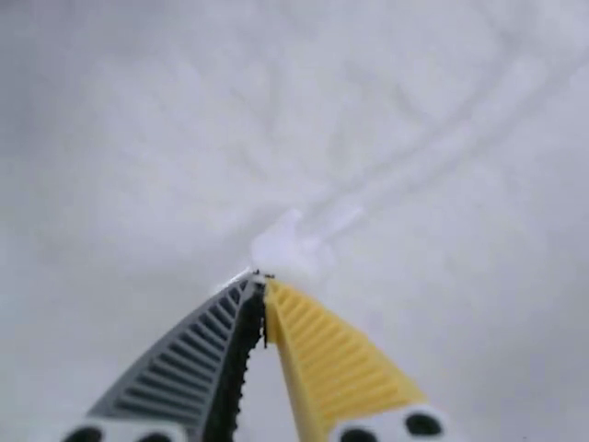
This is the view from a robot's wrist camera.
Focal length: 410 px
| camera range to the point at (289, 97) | 120 millimeters |
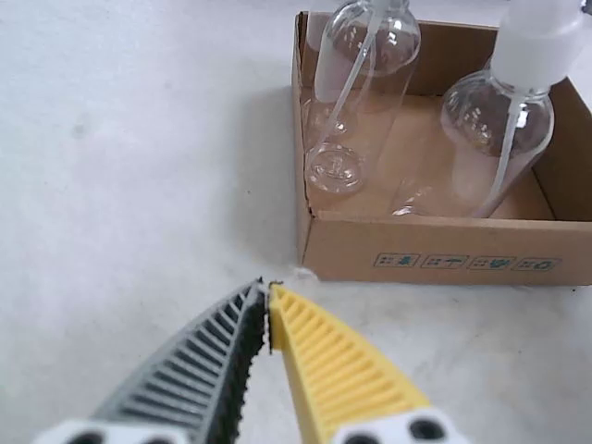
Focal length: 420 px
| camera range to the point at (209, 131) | 336 millimeters |
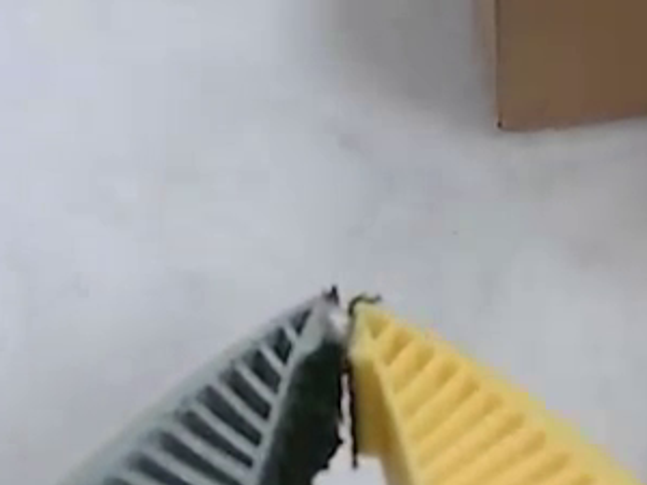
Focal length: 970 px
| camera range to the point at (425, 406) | 118 millimeters |
